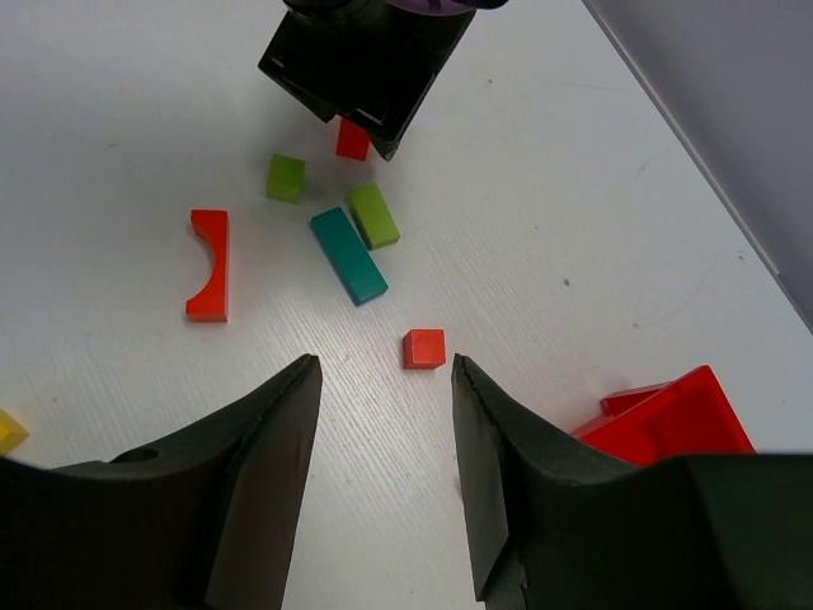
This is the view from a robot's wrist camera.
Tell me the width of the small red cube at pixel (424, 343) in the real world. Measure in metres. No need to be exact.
approximately 0.03 m
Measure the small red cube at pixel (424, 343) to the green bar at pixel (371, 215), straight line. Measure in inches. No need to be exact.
approximately 4 in
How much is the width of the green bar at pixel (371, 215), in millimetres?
approximately 28 mm
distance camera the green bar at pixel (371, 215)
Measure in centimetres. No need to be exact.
approximately 39 cm
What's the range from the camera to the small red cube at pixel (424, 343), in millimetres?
approximately 357 mm
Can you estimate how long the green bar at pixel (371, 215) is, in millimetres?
approximately 53 mm
